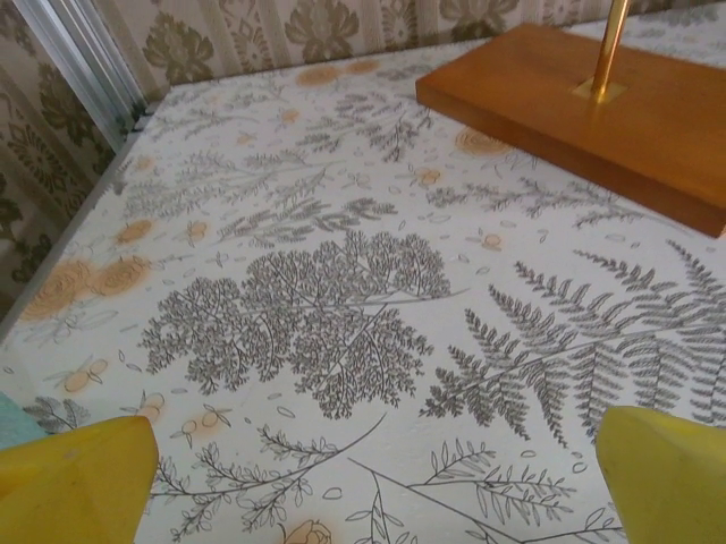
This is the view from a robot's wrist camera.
Question: Tell me the distance from the camera to pixel x=480, y=459. No need to be exact.
Answer: It's roughly 16 centimetres from the lens.

Question: Less than 10 centimetres from the camera: is that where pixel x=484, y=421 is? Write 1 for yes and 0 for no.
Answer: 0

Question: I need to know if pixel x=302, y=428 is closer than 8 centimetres to the camera. Write 1 for yes and 0 for no.
Answer: 0

